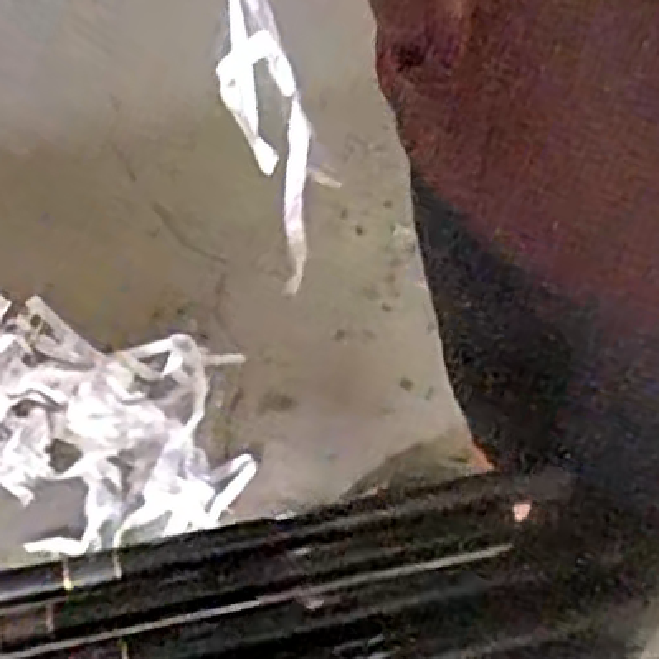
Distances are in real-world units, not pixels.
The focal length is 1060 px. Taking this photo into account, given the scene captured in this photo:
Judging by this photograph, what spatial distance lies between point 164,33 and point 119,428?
0.739 metres

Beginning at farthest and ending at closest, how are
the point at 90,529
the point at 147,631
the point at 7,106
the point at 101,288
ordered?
the point at 7,106, the point at 101,288, the point at 90,529, the point at 147,631

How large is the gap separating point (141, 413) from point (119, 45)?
2.413 ft

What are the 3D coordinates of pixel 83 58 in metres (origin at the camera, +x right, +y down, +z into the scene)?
(-0.414, -0.456, 1.772)

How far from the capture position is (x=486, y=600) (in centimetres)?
58.5

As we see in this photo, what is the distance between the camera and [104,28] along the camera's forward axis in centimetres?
181.1

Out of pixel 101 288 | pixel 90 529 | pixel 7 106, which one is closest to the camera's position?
pixel 90 529

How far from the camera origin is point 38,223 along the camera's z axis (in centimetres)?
156.0

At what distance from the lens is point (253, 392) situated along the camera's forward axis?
137.2cm

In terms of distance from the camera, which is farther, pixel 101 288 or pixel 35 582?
pixel 101 288

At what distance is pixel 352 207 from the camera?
4.931 feet

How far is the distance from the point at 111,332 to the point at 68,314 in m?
0.067

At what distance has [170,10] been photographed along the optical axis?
1750 millimetres

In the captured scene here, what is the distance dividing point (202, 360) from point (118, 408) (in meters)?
0.132

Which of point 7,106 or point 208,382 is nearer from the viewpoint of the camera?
point 208,382

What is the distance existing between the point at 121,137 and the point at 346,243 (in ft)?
1.385

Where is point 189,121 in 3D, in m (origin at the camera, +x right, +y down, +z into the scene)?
(-0.217, -0.321, 1.631)

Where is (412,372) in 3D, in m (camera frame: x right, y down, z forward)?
(0.107, 0.056, 1.389)

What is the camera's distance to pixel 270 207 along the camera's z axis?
151.6 cm

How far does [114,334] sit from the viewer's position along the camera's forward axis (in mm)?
1439

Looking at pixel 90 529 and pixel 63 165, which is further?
pixel 63 165

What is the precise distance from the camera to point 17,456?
129.3cm

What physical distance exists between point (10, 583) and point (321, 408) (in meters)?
0.763
